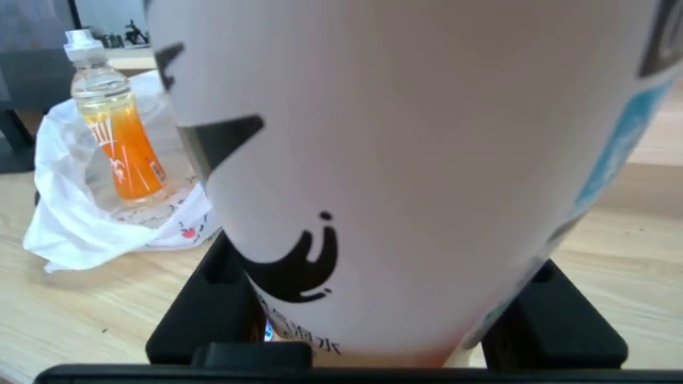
1. Can you tell how much farther the camera is from the point at [109, 163] than from the point at [259, 234]?
423 mm
2. Can you tell how much farther the camera is from the point at [17, 270] than from the point at [472, 243]?
348 mm
3. Is the point at [300, 356] more distant from the camera than 30 mm?
yep
4. How far into the scene is the point at [512, 250], counting from the camera?
55 mm
5. camera to the point at [317, 85] distance pls
43 mm
